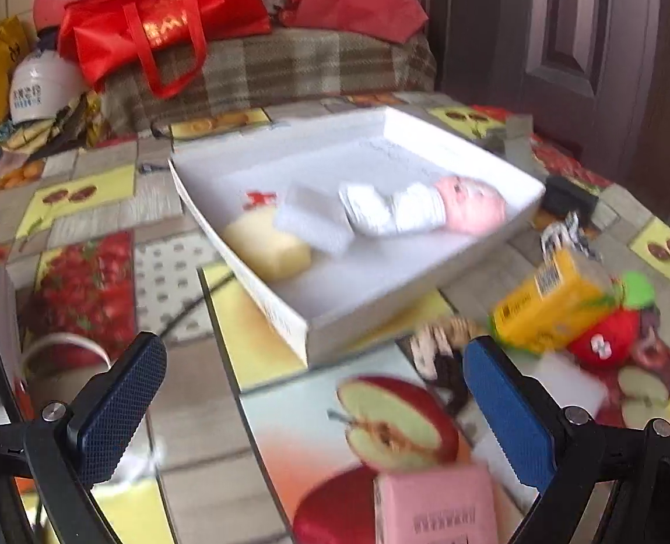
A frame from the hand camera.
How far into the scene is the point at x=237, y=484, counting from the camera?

150 mm

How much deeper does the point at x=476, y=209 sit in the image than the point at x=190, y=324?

59 mm

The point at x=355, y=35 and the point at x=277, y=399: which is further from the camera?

the point at x=355, y=35

